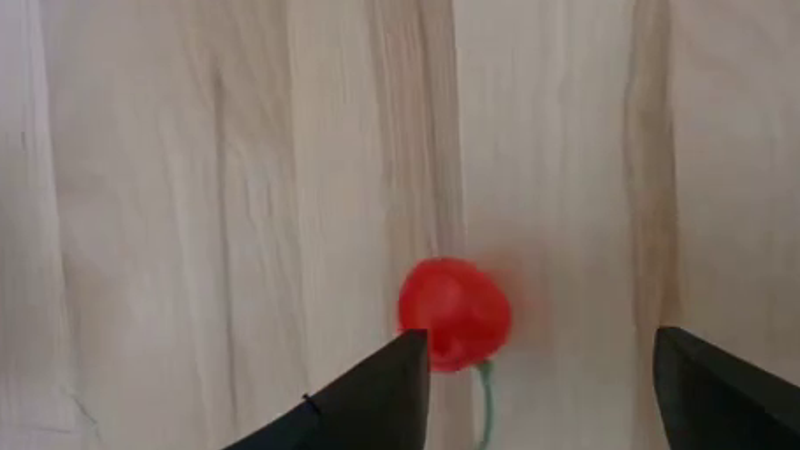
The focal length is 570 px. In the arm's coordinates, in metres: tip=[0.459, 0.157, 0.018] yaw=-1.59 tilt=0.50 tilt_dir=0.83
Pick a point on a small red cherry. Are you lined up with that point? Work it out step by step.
Small red cherry: pixel (456, 308)
Spot straight below the gripper: (566, 335)
Offset right in the picture ≈ -0.020 m
Offset up in the picture ≈ 0.007 m
Picture right, in the arm's axes = (cos(yaw), sin(yaw)) = (cos(-1.59), sin(-1.59)) = (-0.019, -1.000)
Picture up, in the arm's axes = (-sin(yaw), cos(yaw)) = (1.000, -0.019)
Move = offset right × picture right + offset up × picture up = -0.020 × (-0.019, -1.000) + 0.007 × (1.000, -0.019) = (0.007, 0.020) m
Goal = tip + move = (0.459, 0.157) + (0.007, 0.020) = (0.466, 0.177) m
Length of the move = √(0.007² + 0.020²) = 0.021 m
Lined up (within 0.02 m)? 0.021 ≥ 0.02, so no
